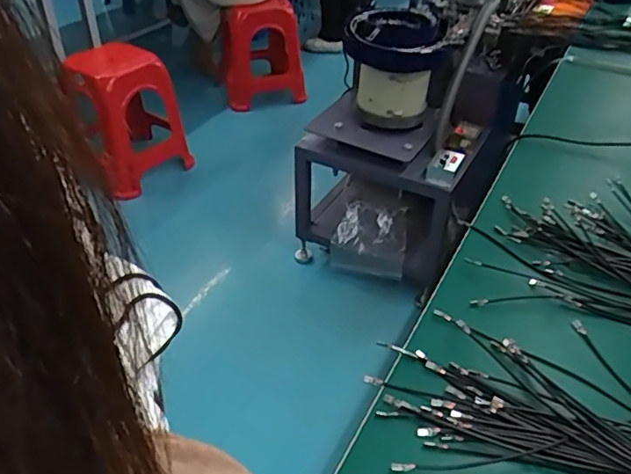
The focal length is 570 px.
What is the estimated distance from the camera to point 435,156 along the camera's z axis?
1.55 meters

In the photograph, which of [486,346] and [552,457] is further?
[486,346]

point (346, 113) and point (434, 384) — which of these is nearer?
point (434, 384)

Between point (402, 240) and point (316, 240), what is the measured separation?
0.28 meters

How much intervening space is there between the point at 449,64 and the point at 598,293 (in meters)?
1.02

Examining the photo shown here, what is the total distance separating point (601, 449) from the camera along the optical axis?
59.4cm

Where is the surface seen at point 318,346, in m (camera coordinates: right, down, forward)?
(0.011, 0.388, 2.012)

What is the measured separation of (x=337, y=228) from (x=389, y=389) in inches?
47.18

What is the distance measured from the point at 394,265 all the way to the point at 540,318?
1.01 m

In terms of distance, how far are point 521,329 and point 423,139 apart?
94.2 centimetres

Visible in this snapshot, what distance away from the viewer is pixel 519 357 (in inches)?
27.64

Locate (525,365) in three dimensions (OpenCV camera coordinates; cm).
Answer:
(25.6, 15.6, 69.5)

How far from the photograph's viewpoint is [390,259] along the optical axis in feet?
5.78

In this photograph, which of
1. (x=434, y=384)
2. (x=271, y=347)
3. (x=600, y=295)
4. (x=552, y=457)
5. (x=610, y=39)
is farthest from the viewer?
(x=271, y=347)

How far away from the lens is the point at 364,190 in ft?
6.32

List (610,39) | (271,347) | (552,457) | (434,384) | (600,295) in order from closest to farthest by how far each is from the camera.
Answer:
1. (552,457)
2. (434,384)
3. (600,295)
4. (610,39)
5. (271,347)

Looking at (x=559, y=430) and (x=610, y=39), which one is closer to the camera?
(x=559, y=430)

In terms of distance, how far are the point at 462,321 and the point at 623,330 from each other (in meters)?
0.23

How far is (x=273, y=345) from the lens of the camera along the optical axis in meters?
2.14

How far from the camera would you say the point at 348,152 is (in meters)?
1.64

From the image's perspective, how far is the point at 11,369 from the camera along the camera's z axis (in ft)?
0.44

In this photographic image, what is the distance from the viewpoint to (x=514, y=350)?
0.71m

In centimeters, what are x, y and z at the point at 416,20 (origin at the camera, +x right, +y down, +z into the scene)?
(28.0, -60.0, 157.6)
